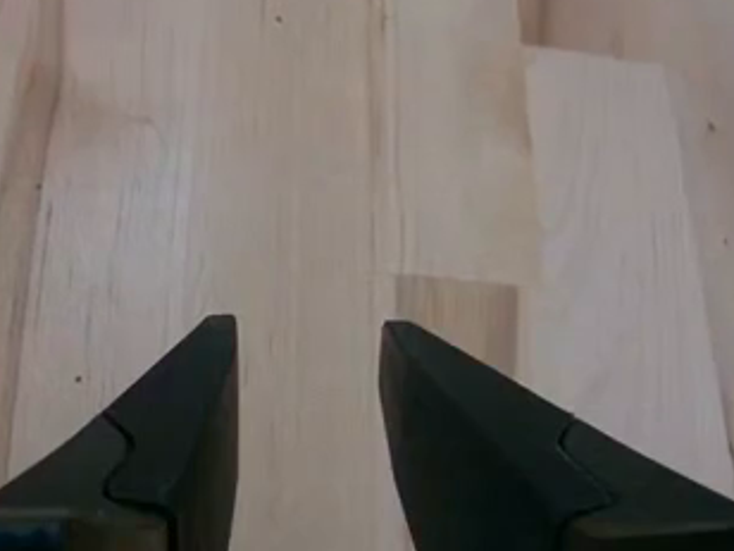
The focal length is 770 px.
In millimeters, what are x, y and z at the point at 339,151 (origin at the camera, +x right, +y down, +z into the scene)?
(-7, -31, 192)

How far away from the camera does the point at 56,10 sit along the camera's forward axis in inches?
7.04

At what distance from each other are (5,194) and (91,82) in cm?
3.5

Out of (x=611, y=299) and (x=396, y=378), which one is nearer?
(x=396, y=378)

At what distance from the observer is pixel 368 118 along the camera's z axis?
19.7 centimetres

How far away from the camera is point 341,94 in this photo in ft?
0.65

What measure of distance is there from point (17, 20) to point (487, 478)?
0.16 metres

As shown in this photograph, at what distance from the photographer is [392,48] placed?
20.6 centimetres

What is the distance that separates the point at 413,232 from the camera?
7.56 inches

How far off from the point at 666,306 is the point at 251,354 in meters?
0.11

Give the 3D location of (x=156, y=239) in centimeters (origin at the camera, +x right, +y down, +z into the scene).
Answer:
(-4.8, -0.8, 17.1)

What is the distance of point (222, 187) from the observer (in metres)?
0.18

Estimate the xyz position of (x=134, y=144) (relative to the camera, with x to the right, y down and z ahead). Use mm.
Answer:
(-55, -31, 176)

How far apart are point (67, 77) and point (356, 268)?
0.273 feet

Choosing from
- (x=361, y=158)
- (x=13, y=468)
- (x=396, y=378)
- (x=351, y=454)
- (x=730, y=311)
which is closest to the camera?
(x=396, y=378)

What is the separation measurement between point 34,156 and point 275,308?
6.6cm

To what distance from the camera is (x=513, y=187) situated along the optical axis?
0.672ft

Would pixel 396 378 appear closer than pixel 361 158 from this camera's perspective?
Yes

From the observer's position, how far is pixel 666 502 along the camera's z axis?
0.07 metres

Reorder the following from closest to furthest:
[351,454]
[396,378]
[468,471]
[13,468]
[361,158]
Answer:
[468,471] < [396,378] < [13,468] < [351,454] < [361,158]

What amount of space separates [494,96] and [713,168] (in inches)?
2.52

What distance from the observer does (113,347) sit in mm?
161

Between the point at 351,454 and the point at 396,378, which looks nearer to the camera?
the point at 396,378
